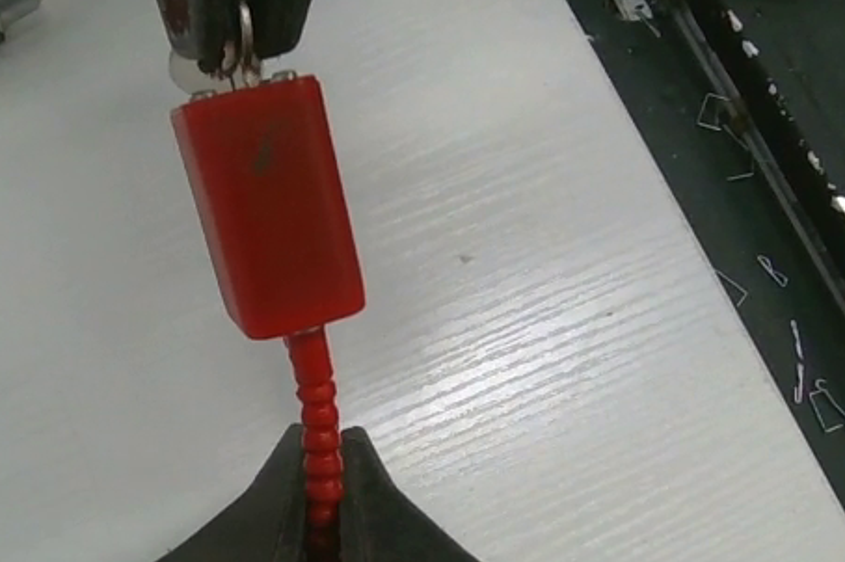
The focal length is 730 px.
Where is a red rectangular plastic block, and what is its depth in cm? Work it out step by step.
Pixel: (255, 146)
Edge pixels: (243, 90), (299, 329)
Span in the image = sqrt((299 - 243)^2 + (329 - 90)^2) = 245 px
True span ≈ 3.0 cm
Distance from the camera = focal length * true span / span in the image = 730 * 3.0 / 245 = 8.9 cm
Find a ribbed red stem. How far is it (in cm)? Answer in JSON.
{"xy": [309, 348], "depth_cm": 9.8}
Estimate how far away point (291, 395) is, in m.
0.207
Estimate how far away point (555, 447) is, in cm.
20.5
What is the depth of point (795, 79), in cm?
22.5
